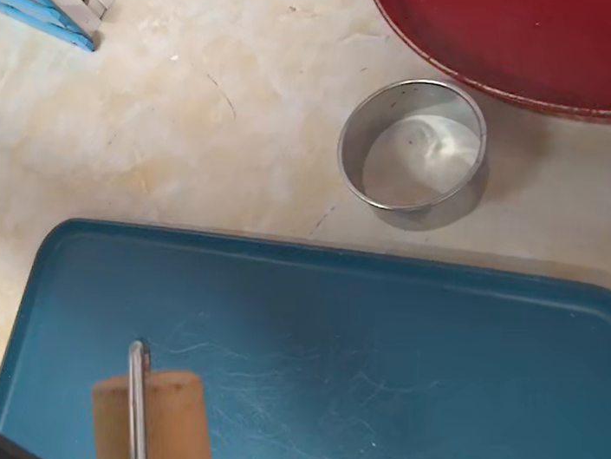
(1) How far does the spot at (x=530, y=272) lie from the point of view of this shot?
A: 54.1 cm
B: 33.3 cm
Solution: B
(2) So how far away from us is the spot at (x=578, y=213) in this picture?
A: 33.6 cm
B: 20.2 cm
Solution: A
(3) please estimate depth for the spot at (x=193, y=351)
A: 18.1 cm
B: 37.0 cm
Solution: B
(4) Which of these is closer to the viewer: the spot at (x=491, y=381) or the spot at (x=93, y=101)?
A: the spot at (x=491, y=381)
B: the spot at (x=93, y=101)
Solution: A
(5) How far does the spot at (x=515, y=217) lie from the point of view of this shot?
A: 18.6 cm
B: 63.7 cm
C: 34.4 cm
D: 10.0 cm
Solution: C
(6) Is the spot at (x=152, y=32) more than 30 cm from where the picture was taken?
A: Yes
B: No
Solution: A
